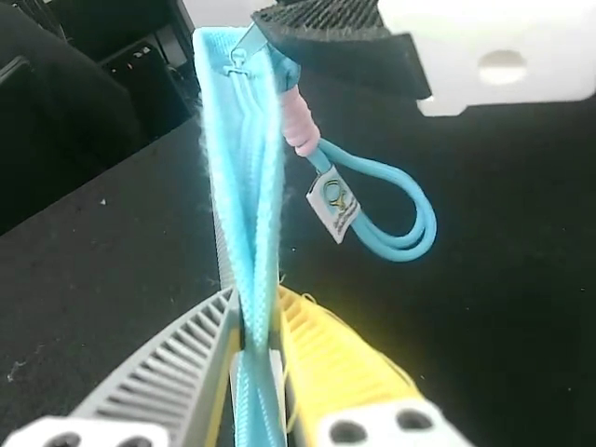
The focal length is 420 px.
**Let me know the depth of the spot at (x=543, y=266).
1. 28.1 cm
2. 19.2 cm**
1

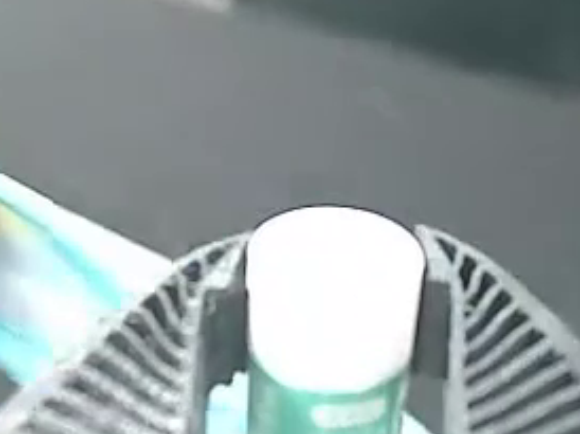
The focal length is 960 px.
**Let me know the depth of the spot at (x=278, y=62).
1. 59.3 cm
2. 35.7 cm**
1

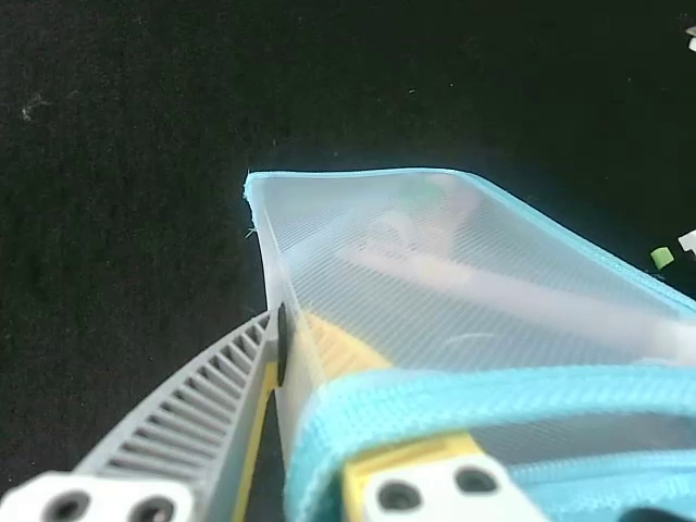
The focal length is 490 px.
**Let me know the depth of the spot at (x=452, y=497).
1. 12.7 cm
2. 6.9 cm**
2

